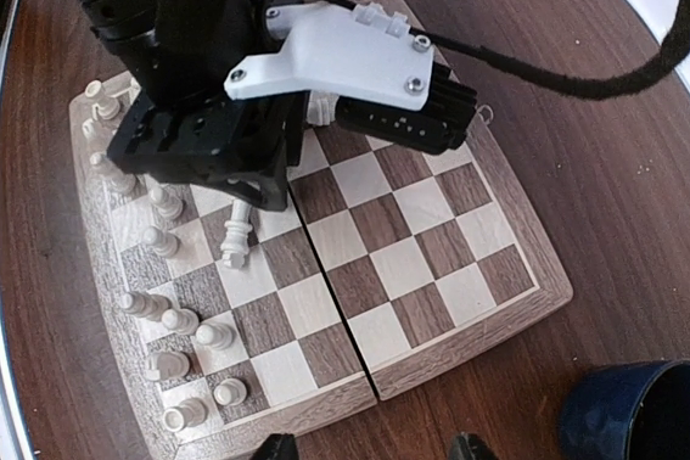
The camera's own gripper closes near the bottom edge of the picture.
Would the tool's pointing direction hit within 2 centimeters of the board near (428, 247)? Return a boolean. -> false
Relative to the gripper, how far over to the left or right is the dark blue mug, in centimetres? -> 19.9 centimeters right
Distance from the jaw tips to the board near (428, 247) along the approach axis, in centimetres? -> 16.2 centimeters
Would a 5 centimeters advance of the TCP along its approach vector fall short of the pawn near (183, 323)? Return a boolean. -> true
How much do the fingers need to go left or right to get in line with the pawn near (183, 323), in centimetres? -> 10.7 centimeters left
Distance the end effector must still advance to draw level with the dark blue mug, in centimetres? -> 9.8 centimeters
